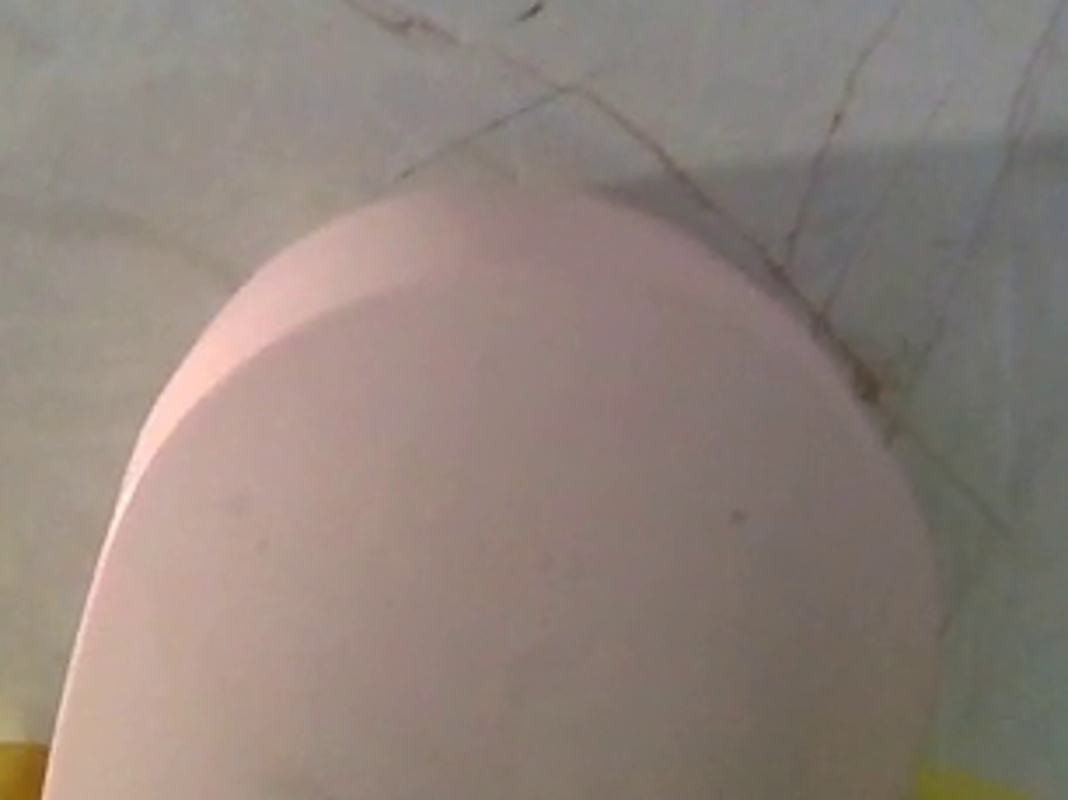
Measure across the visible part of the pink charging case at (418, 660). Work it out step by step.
Actual span ≈ 4.3 cm
Edge pixels: (71, 660), (937, 660)
Span in pixels = 937 - 71 = 866 px
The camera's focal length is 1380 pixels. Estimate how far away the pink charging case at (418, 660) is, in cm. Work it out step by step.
Depth = focal length × actual span / span in pixels = 1380 × 4.3 / 866 = 6.9 cm
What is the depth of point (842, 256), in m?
0.08
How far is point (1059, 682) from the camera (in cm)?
9.1
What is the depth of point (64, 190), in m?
0.08
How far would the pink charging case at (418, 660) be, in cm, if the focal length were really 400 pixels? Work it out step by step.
Depth = focal length × actual span / span in pixels = 400 × 4.3 / 866 = 2.0 cm
